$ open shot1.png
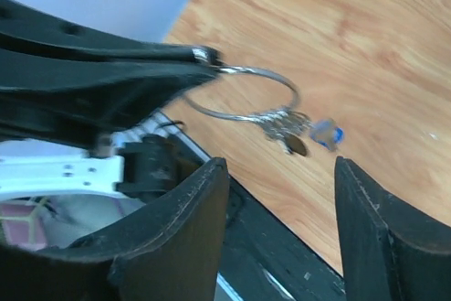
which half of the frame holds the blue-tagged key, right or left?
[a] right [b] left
[a]
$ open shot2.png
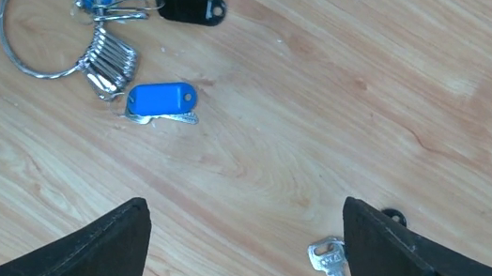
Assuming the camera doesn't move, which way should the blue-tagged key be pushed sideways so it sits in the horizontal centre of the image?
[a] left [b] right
[b]
